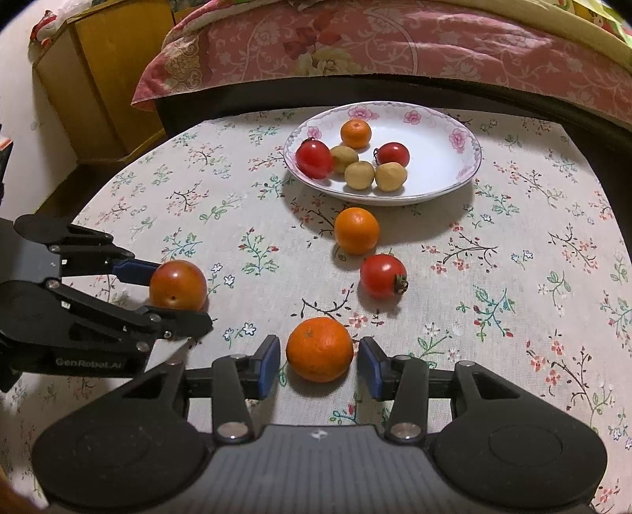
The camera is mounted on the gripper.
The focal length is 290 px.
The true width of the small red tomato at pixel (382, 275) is 0.030 m.
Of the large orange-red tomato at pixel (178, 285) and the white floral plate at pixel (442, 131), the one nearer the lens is the large orange-red tomato.
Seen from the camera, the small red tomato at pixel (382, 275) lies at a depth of 0.175 m.
